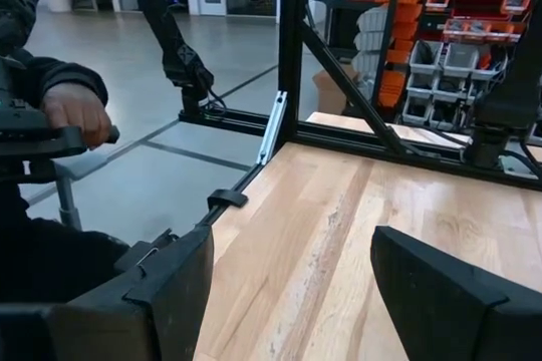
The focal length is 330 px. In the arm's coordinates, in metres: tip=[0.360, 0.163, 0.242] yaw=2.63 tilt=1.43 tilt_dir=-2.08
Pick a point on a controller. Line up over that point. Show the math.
Controller: at (25, 145)
Spot straight below the gripper: below the image
Error right in the image ~ -0.262 m
Error up in the image ~ 0.231 m
Image right, in the arm's axes = (cos(yaw), sin(yaw)) = (cos(2.63), sin(2.63)) = (-0.872, 0.490)
Image up, in the arm's axes = (-sin(yaw), cos(yaw)) = (-0.490, -0.872)
Move = error right * image right + error up * image up = -0.262 * (-0.872, 0.490) + 0.231 * (-0.490, -0.872) = (0.115, -0.330) m
New position = tip + move = (0.360, 0.163) + (0.115, -0.330) = (0.475, -0.167) m
Distance to move = sqrt(0.115**2 + (-0.330)**2) = 0.349 m
Lined up already (within 0.02 m)? 0.349 >= 0.02, so no
